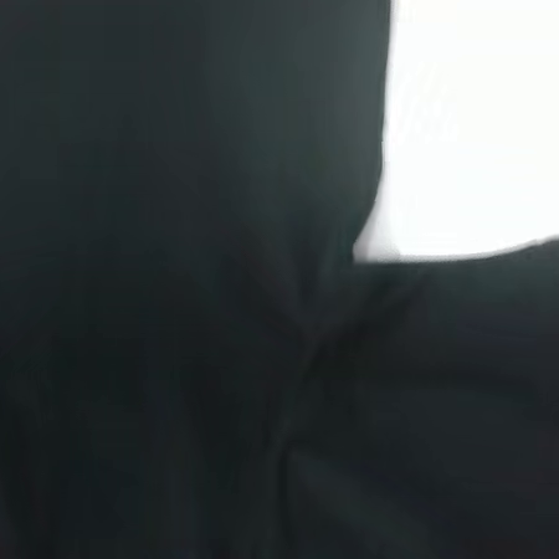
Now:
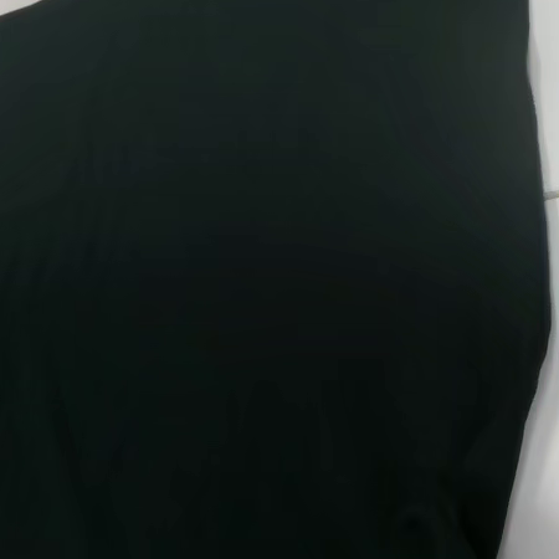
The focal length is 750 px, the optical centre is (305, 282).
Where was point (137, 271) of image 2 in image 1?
[6, 57]
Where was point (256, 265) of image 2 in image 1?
[123, 56]
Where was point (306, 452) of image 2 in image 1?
[162, 228]
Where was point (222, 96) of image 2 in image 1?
out of view
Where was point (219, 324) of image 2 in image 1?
[86, 113]
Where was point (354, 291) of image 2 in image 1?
[214, 85]
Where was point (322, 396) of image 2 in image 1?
[179, 180]
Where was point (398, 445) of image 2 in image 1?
[241, 222]
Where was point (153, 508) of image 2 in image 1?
[23, 275]
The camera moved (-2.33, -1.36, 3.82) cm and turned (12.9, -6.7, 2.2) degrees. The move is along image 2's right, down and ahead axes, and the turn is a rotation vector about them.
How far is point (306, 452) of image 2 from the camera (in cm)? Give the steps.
Match in image 1: (162, 228)
Lens distortion: small
Corrected for the turn = (162, 228) rotated by (-12.9, 6.7, -2.2) degrees = (252, 401)
Disparity in x = 252 - 306 = -54 px
Pixels from centre = 252 - 305 = -53 px
Depth = (focal length · move right - pixels from centre · move ahead) / disparity = (750 · (-2.33) - (-53) · 3.82) / (-54) = (-1747.5 - (-202.46)) / (-54) = -1545.04 / (-54) = 28.6 cm
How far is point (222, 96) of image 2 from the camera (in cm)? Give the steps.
Match in image 1: out of view, so can't triangulate
Depth ≈ 44.7 cm
